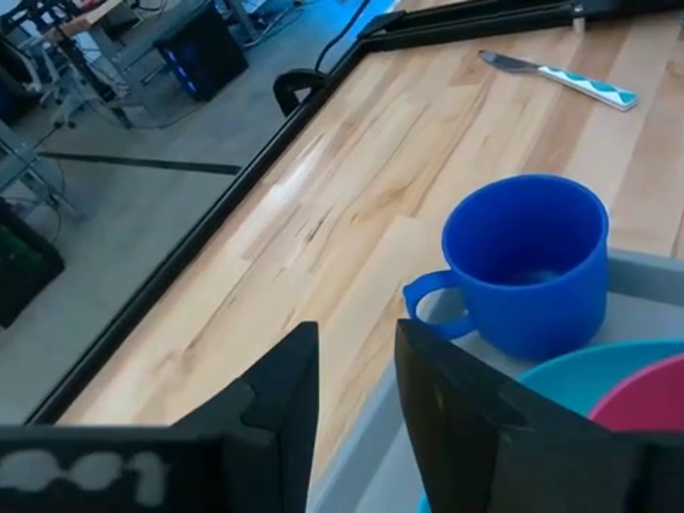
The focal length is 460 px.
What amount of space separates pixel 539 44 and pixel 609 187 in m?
0.265

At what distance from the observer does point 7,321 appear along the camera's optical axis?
8.074 ft

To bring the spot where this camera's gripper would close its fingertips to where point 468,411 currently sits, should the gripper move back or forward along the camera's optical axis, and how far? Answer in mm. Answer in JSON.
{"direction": "back", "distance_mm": 42}

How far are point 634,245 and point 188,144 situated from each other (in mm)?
3126

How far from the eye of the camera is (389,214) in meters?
0.461

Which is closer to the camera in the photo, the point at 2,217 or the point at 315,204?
the point at 315,204

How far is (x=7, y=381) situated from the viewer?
2112mm

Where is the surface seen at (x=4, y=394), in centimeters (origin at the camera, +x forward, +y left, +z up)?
(204.7, 157.2, -64.1)

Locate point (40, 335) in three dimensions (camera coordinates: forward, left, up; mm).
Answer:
(2258, 1538, -403)

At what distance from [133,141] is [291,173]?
3.486m

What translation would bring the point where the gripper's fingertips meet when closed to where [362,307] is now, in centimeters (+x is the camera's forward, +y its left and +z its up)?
(28.8, -1.3, -2.3)

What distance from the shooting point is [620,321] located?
0.990 feet

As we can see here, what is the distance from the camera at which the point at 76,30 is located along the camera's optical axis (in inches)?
116.95

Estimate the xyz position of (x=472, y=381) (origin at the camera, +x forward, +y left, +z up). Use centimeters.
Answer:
(7.4, -2.1, -2.0)

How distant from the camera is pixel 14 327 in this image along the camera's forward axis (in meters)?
2.418

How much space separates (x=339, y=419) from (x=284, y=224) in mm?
250

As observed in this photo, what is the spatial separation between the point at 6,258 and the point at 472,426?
299.6 cm

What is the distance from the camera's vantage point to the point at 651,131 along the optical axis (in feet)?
1.309

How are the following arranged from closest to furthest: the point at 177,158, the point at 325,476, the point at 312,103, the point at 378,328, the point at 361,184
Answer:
the point at 325,476 < the point at 378,328 < the point at 361,184 < the point at 312,103 < the point at 177,158

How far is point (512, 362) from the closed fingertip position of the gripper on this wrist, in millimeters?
230

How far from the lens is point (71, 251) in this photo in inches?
108.02

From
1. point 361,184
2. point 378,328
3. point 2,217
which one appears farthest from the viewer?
point 2,217

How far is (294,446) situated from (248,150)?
2.728m

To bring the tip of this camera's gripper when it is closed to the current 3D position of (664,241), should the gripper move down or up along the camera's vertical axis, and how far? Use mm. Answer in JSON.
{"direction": "up", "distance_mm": 30}

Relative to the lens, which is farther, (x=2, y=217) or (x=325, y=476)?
(x=2, y=217)

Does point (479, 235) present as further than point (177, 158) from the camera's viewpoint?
No

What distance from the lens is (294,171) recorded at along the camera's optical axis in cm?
58.8
